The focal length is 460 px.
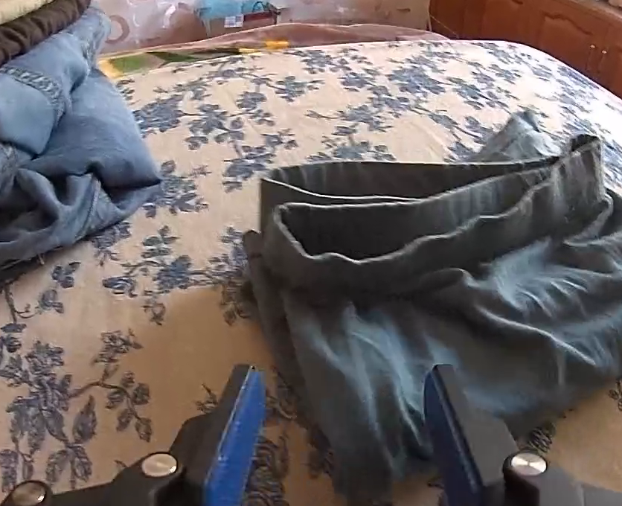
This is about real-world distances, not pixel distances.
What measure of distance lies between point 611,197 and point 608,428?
0.123 metres

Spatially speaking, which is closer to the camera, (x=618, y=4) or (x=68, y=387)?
(x=68, y=387)

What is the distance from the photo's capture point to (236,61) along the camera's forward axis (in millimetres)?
416

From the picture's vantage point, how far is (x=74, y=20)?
268 millimetres

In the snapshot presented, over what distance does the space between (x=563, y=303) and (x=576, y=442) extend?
0.056m

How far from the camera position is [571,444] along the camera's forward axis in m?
0.143

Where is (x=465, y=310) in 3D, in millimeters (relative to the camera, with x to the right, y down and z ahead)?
(55, 21, 157)

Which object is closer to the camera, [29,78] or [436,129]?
[29,78]

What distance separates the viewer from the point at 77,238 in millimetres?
216

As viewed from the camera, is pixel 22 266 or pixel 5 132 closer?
pixel 5 132

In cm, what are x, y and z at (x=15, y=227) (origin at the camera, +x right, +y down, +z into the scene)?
(-14.6, -1.3, 19.1)

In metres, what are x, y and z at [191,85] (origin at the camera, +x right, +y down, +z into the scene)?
(-0.108, -0.149, 0.380)

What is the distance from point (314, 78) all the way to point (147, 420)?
1.060ft

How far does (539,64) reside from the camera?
0.460 metres

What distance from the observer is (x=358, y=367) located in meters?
0.140

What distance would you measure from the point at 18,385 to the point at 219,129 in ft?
0.717

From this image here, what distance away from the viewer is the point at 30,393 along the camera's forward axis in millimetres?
160

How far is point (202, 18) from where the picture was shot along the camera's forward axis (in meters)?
1.762

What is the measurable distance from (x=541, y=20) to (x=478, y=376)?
1801 mm

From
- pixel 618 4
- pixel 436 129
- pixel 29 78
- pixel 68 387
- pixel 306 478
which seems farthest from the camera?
pixel 618 4

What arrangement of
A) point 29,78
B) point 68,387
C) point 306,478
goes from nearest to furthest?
point 306,478
point 68,387
point 29,78

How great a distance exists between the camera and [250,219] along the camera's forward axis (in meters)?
0.240

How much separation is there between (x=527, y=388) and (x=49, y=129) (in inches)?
10.89
